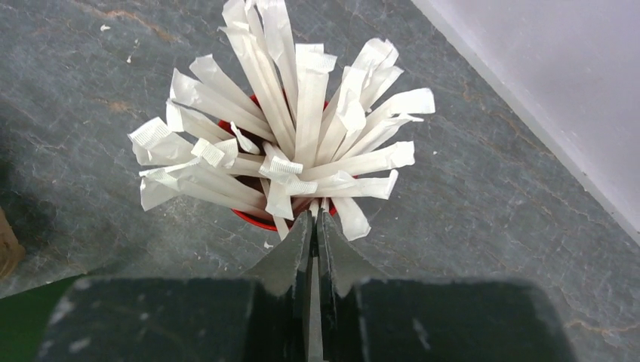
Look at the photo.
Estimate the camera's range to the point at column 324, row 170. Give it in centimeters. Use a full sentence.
From the viewpoint of this photo, the point at column 324, row 170 is 18.2 centimeters away.
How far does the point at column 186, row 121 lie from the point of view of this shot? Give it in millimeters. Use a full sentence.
The estimated depth of the point at column 186, row 121 from the camera is 152 millimeters.
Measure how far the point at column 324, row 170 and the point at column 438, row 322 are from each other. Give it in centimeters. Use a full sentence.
The point at column 324, row 170 and the point at column 438, row 322 sit about 15.2 centimeters from each other.
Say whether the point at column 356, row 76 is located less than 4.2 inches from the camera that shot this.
no
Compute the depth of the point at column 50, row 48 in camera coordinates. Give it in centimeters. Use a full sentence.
The camera is separated from the point at column 50, row 48 by 36.6 centimeters.
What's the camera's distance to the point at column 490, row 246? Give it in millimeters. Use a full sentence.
The point at column 490, row 246 lies at roughly 403 millimeters from the camera.
